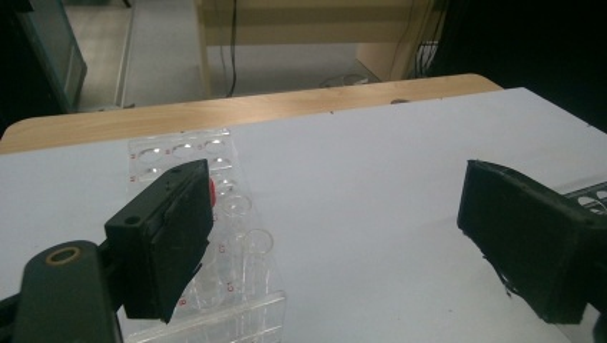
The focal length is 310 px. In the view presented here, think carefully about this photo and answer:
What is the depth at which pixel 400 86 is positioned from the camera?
0.56m

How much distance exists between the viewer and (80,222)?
26.4 cm

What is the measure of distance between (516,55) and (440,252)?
1.20 metres

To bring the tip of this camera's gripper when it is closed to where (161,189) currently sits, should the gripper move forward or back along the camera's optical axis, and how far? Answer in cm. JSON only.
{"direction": "back", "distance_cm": 3.5}

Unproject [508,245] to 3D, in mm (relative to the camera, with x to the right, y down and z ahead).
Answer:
(53, 19, 79)

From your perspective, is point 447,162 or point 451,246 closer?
point 451,246

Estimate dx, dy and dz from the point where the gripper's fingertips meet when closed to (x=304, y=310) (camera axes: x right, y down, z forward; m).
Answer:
(-0.009, 0.096, 0.114)

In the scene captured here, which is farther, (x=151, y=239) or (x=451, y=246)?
(x=451, y=246)

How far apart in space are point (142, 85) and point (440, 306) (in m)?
1.91

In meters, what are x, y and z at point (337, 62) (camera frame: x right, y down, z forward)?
(0.251, -0.777, 2.215)

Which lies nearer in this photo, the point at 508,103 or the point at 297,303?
the point at 297,303

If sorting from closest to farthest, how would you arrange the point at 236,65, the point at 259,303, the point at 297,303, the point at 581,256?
the point at 581,256, the point at 259,303, the point at 297,303, the point at 236,65

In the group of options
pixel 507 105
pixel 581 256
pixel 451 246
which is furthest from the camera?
pixel 507 105

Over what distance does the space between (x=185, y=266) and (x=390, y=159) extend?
0.32 m

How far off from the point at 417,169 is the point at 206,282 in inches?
10.97

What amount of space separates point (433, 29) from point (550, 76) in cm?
81.1

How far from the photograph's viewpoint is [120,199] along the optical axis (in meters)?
0.29

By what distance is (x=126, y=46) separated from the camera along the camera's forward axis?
2.12 meters

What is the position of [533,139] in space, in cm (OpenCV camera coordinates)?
(32.8, -4.5, 43.6)

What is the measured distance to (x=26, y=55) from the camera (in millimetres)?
1054

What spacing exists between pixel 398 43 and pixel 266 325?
1.81 metres

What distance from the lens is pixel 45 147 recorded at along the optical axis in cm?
35.5

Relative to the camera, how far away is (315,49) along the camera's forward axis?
2.36 m

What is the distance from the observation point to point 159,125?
0.41m

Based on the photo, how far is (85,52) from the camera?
198.8 cm

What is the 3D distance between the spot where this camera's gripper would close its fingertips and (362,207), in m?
0.20

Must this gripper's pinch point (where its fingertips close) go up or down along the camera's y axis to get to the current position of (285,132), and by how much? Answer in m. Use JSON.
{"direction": "up", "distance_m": 0.055}
